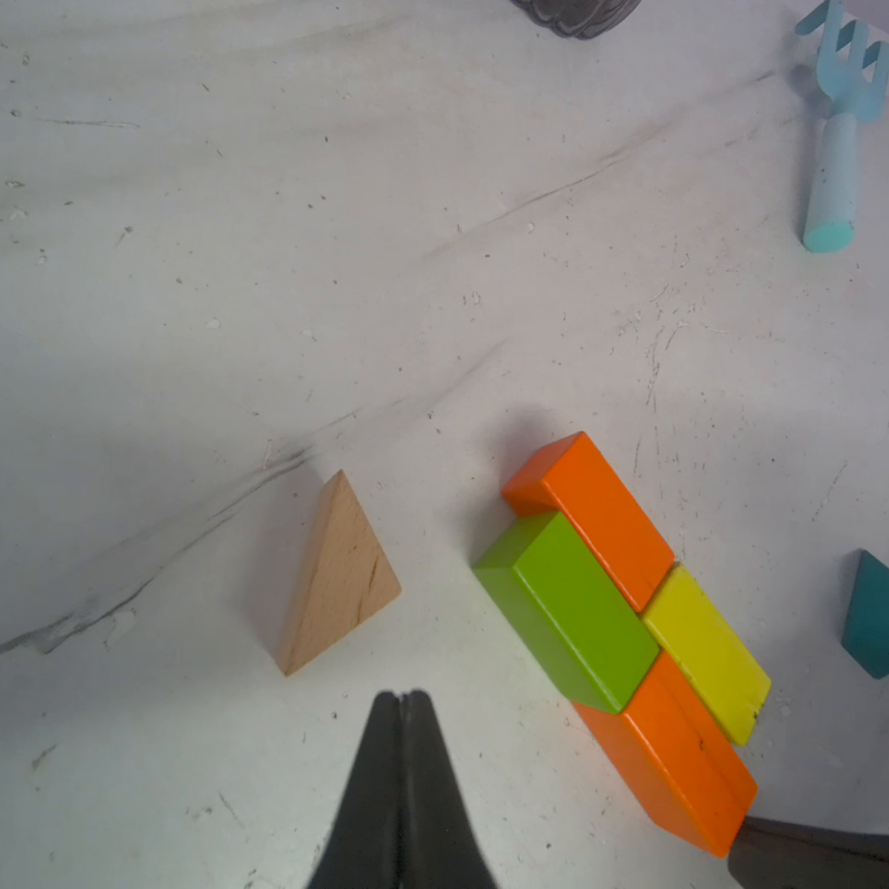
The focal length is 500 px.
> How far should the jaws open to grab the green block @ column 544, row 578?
Around 1.5in
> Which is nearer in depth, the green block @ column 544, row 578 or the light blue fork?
The green block
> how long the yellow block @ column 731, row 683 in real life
Around 2.4in
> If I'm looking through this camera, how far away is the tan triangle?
Around 5.8in
